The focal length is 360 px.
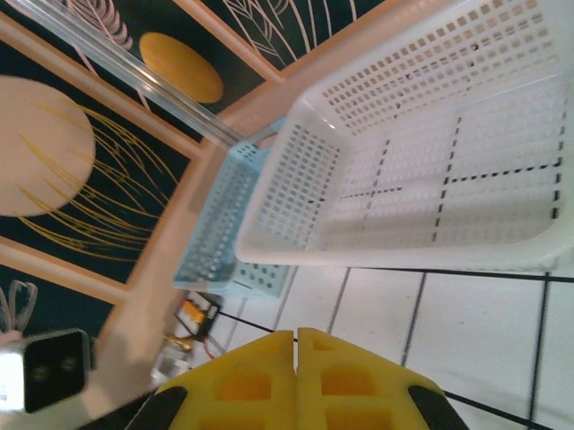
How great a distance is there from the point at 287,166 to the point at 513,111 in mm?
260

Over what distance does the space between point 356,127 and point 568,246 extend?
364 mm

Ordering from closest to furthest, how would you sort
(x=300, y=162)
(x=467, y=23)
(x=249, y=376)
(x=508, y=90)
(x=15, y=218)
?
(x=249, y=376) < (x=467, y=23) < (x=508, y=90) < (x=300, y=162) < (x=15, y=218)

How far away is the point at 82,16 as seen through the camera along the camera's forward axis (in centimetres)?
65.8

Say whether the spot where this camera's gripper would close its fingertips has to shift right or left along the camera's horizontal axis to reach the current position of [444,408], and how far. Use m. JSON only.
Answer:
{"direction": "right", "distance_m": 0.023}

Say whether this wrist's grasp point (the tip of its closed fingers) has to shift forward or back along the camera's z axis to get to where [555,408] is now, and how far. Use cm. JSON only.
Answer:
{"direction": "forward", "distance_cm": 12.8}

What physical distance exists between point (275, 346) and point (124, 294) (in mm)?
729

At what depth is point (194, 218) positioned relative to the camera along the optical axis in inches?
31.95

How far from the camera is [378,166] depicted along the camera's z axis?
45.7 centimetres

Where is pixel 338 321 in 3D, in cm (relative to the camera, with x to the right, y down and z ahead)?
(5.7, 11.3, 39.0)

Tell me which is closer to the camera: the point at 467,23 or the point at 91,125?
the point at 467,23

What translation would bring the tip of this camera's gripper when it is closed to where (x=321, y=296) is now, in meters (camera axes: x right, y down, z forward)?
(0.040, 0.060, 0.338)

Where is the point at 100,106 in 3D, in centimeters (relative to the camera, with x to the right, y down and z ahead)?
(-37.7, -22.8, 71.0)

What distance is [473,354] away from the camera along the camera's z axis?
0.27 m

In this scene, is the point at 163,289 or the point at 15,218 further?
the point at 163,289

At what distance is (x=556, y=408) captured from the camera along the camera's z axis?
22.1 centimetres

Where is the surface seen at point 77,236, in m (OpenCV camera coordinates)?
(-0.403, 0.035, 0.677)

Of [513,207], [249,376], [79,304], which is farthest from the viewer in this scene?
[79,304]

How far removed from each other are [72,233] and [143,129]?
0.26 metres

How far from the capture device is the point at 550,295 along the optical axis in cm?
25.1

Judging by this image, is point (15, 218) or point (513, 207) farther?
point (15, 218)

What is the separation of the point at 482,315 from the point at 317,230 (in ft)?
0.78

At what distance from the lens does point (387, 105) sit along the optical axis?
446mm

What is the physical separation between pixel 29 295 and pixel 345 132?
2.023ft

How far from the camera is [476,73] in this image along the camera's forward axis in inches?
14.33

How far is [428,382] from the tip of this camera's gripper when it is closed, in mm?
38

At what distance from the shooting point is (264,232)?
441 millimetres
